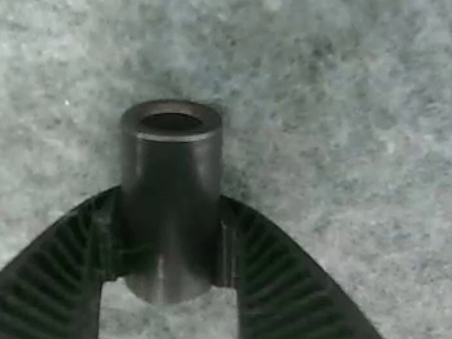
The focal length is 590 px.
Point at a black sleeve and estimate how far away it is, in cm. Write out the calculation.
Pixel: (170, 179)
Edges: (169, 98), (179, 300)
Size in the image = √((179 - 169)² + (300 - 98)²) = 202 px
Physical size ≈ 3.8 cm
Depth = focal length × physical size / size in the image = 590 × 3.8 / 202 = 11.1 cm
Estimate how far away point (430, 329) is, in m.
0.136
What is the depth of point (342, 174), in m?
0.121
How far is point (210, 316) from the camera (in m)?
0.133
